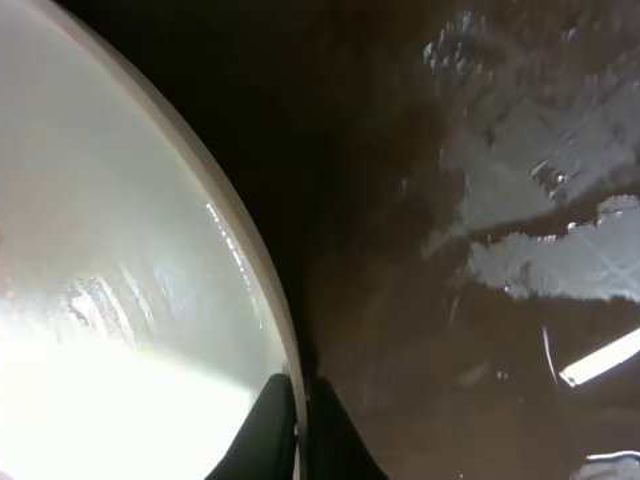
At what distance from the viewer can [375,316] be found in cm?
9.1

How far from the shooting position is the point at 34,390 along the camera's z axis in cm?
12.3

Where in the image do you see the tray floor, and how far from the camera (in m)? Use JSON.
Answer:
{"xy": [570, 240], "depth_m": 0.076}

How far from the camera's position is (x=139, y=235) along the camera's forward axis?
9.2 centimetres

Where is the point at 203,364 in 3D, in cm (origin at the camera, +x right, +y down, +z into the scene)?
(-2.8, 3.0, 10.4)

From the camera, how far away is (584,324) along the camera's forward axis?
83 mm

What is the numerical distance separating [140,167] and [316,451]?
2.43 inches

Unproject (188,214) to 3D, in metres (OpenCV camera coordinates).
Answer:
(-0.027, -0.005, 0.087)

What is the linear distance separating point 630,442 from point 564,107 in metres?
0.072

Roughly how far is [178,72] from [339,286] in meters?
0.051

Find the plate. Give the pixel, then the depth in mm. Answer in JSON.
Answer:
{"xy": [76, 294], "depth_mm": 103}

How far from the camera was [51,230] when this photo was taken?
0.317 ft

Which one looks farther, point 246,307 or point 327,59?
point 246,307

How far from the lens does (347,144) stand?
0.252ft

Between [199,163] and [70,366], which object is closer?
[199,163]

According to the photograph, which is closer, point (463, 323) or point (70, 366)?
point (463, 323)

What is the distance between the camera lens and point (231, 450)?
2.46 inches

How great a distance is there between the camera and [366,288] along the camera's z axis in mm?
88

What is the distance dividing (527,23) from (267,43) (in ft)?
0.131
